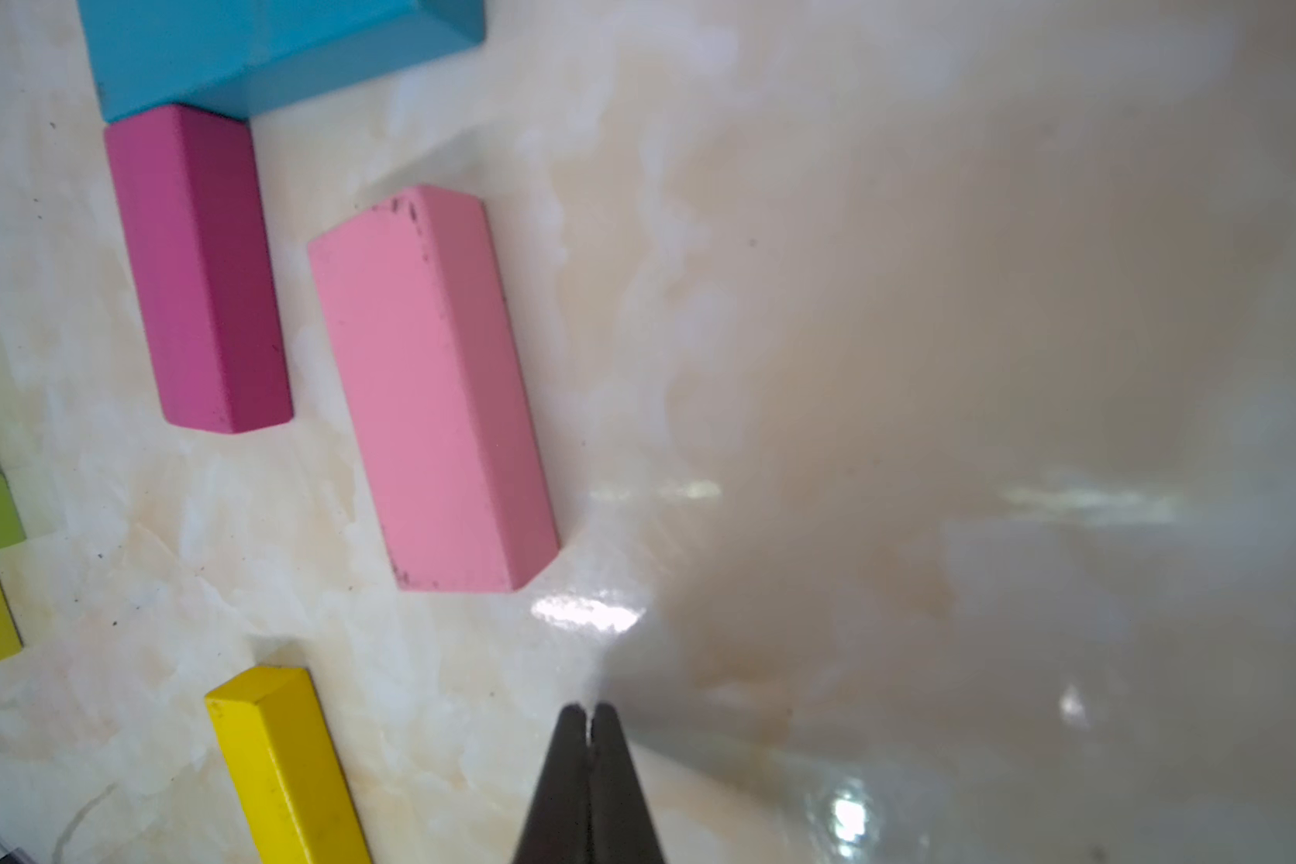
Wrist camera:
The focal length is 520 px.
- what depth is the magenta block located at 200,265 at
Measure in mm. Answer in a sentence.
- The depth of the magenta block located at 200,265 is 103 millimetres.
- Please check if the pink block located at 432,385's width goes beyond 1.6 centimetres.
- yes
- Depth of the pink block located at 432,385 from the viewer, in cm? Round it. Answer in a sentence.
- The estimated depth of the pink block located at 432,385 from the camera is 8 centimetres.
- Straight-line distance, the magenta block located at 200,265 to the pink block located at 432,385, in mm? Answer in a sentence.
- As the crow flies, the magenta block located at 200,265 to the pink block located at 432,385 is 63 millimetres.
